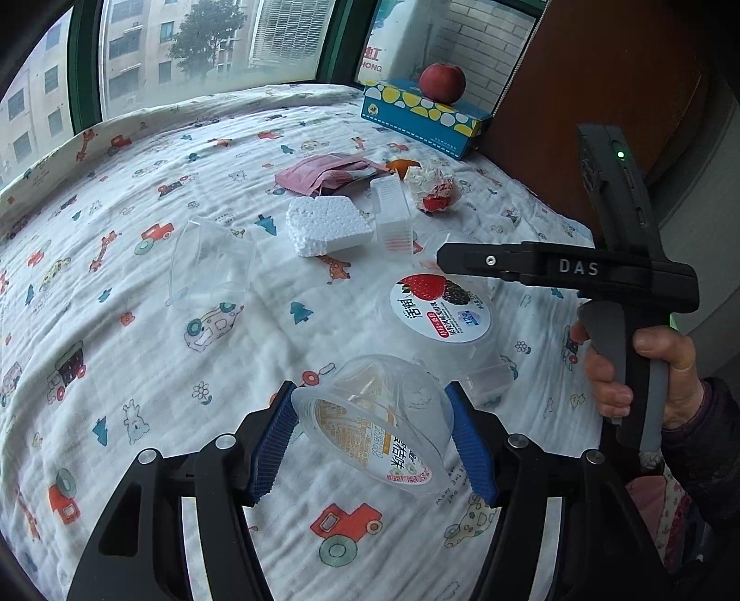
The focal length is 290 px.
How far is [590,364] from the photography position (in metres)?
0.158

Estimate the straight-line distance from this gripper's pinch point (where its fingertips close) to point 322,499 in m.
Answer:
0.074

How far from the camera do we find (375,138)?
409 mm

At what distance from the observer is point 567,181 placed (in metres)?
0.392

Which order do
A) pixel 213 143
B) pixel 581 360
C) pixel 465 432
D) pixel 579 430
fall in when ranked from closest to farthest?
pixel 465 432 < pixel 579 430 < pixel 581 360 < pixel 213 143

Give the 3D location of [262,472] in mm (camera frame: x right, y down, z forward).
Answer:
(-31, 45, 68)

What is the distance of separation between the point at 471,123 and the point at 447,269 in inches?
14.67

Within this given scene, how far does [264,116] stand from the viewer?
1.298 ft

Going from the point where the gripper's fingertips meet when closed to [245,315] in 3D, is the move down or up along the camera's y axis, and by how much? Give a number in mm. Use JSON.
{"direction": "up", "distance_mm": 34}

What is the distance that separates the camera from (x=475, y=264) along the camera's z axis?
14.7 centimetres

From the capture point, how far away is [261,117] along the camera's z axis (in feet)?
1.287

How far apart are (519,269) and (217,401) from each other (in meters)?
0.181

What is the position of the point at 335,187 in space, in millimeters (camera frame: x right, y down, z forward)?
(-34, -127, 263)

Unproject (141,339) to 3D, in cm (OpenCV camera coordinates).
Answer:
(-16.2, 1.8, 15.4)

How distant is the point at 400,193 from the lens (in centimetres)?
22.6

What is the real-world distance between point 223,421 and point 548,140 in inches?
23.56

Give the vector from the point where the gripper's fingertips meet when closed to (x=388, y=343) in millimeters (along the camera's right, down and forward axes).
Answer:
(14, -14, 72)

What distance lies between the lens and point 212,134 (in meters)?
0.329

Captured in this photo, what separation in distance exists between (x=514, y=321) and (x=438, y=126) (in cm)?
36.9

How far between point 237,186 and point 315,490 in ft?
0.968

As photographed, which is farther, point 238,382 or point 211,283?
point 211,283

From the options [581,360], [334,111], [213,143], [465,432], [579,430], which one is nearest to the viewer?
[465,432]

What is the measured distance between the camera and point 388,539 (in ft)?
0.416

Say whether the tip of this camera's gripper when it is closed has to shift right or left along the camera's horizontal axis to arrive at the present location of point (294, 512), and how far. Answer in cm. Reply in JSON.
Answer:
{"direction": "left", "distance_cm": 4.1}

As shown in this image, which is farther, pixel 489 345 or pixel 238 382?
pixel 489 345

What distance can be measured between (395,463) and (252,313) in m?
0.138

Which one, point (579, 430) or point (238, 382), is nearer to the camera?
point (238, 382)
